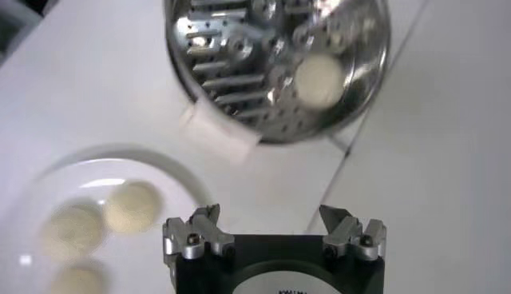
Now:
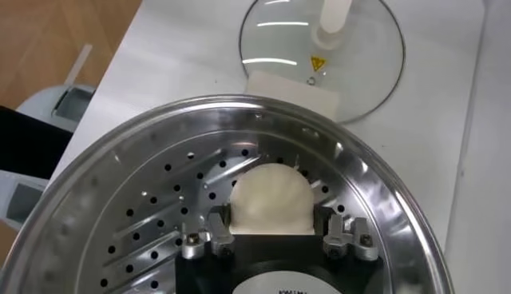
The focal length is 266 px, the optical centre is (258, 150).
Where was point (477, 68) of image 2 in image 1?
[421, 12]
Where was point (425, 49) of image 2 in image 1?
out of view
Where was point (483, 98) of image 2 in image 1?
[417, 32]
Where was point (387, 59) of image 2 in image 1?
out of view
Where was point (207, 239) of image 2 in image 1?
on the gripper
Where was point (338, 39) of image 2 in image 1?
out of view
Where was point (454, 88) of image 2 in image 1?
[405, 19]
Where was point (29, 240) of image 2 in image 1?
out of view
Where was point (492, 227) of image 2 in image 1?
[396, 105]
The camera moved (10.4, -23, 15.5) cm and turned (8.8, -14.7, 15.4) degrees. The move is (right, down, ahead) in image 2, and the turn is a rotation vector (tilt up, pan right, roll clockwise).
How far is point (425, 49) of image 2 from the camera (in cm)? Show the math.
Same point in image 1: out of view, so can't triangulate
Depth ≈ 45.7 cm
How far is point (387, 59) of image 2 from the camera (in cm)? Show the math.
Same point in image 1: out of view, so can't triangulate
Depth ≈ 45.3 cm
